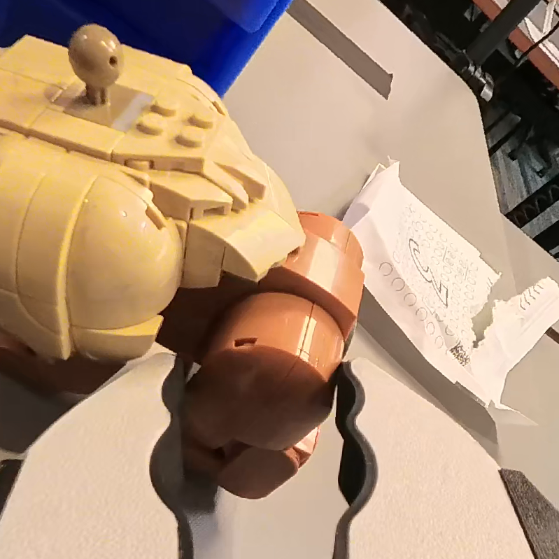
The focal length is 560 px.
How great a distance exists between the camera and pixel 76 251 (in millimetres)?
104

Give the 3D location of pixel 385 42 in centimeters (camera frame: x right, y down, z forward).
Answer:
(9.1, -19.4, 54.9)

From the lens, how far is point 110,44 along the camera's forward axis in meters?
0.11

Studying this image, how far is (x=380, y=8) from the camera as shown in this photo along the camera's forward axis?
59.6cm

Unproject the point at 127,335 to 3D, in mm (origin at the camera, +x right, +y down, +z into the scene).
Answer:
(-31, 13, 113)

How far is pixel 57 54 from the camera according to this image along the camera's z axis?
5.22 inches

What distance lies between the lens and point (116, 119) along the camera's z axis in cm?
11.9

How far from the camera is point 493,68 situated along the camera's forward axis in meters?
1.79

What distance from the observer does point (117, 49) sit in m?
0.12

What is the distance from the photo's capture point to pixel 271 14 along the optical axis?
186mm

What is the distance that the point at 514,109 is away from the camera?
1891 mm
